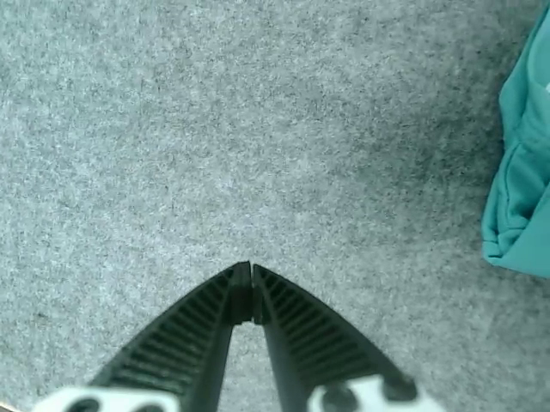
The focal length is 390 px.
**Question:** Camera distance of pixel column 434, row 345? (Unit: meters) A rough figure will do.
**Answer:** 0.22m

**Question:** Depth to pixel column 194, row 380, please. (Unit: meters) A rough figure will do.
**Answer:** 0.08m

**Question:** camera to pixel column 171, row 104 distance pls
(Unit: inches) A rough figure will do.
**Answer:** 9in

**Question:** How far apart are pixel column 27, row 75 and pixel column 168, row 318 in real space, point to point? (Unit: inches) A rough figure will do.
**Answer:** 9in

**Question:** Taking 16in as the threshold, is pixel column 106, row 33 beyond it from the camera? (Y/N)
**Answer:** N

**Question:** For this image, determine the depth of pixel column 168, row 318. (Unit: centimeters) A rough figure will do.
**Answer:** 10cm

